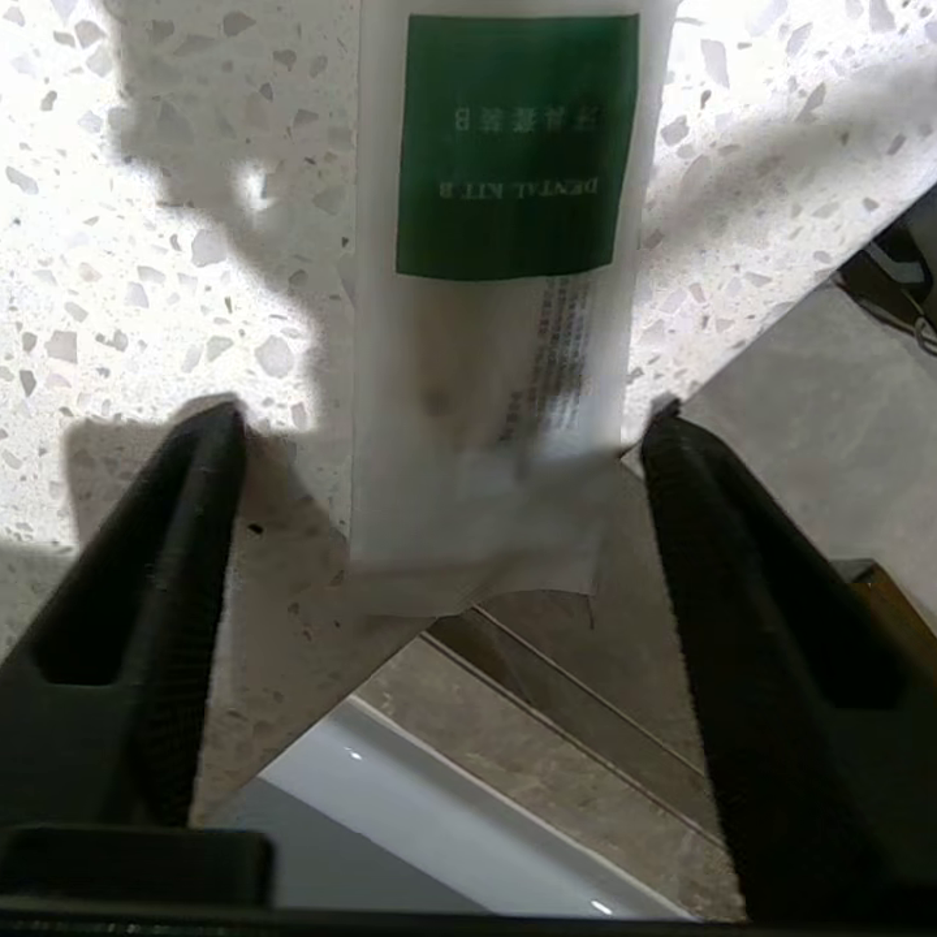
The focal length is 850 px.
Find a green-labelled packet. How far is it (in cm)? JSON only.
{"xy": [506, 234], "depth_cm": 9.9}
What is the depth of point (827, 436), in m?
1.124
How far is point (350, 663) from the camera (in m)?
0.150
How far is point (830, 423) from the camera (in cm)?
111.4
